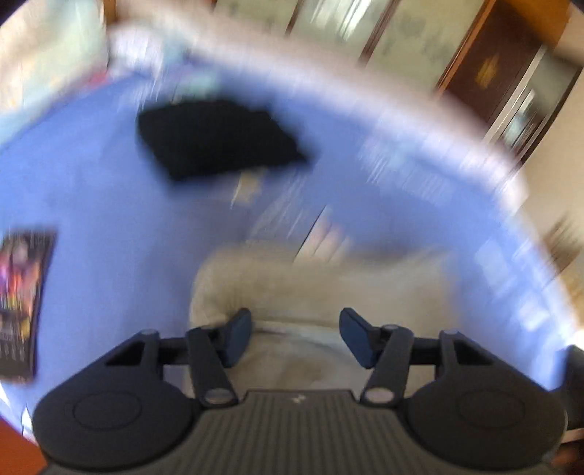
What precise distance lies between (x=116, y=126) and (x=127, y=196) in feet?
0.603

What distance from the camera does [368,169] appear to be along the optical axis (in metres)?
0.537

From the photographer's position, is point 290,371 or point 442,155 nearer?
point 290,371

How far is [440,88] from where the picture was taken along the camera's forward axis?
167.8 cm

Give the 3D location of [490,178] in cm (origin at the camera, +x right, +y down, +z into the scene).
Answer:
(77.6, -29.1, 85.9)

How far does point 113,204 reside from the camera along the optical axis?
0.827ft

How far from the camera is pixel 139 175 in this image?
0.294m

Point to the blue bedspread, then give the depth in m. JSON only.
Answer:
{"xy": [110, 205], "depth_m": 0.250}

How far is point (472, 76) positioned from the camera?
1.683 meters

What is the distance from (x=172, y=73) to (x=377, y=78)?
0.968m

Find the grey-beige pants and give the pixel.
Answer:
(329, 289)

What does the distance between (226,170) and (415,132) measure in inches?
28.03

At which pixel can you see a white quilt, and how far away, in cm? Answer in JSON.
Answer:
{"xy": [402, 110], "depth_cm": 80.7}

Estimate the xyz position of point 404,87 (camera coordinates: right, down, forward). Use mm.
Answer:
(567, -863, 1168)

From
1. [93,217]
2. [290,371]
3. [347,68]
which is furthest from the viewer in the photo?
[347,68]

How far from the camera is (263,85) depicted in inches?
26.74

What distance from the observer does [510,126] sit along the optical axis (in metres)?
2.004

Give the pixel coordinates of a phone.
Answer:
(22, 303)

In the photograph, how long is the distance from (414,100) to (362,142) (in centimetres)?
70.5

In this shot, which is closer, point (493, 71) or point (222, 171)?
point (222, 171)

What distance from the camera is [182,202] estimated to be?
29.4 centimetres

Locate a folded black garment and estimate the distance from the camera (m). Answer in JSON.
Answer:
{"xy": [215, 143], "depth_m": 0.333}
